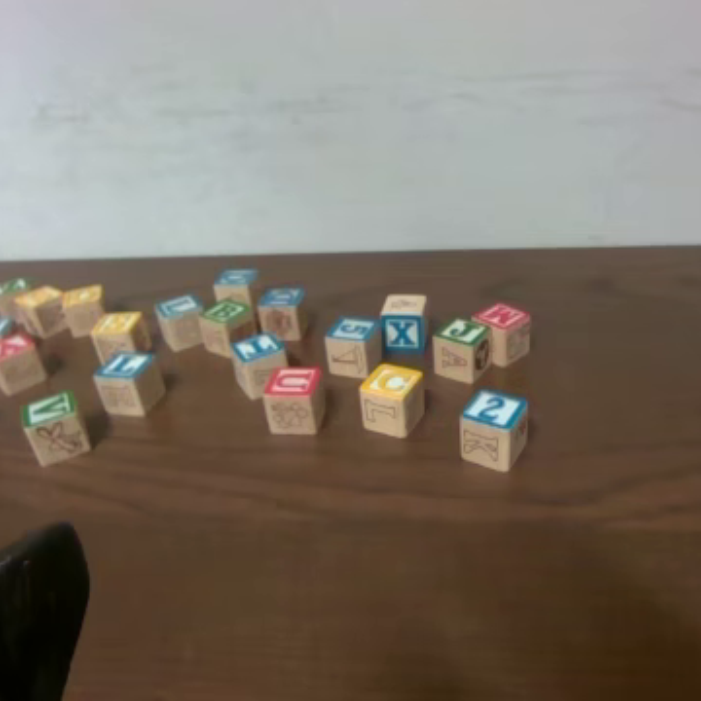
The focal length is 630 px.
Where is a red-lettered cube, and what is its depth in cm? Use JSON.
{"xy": [295, 398], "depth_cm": 37.4}
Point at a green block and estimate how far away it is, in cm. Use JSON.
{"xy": [47, 409], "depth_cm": 37.8}
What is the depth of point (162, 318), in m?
0.473
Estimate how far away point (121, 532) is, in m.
0.329
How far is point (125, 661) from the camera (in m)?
0.266
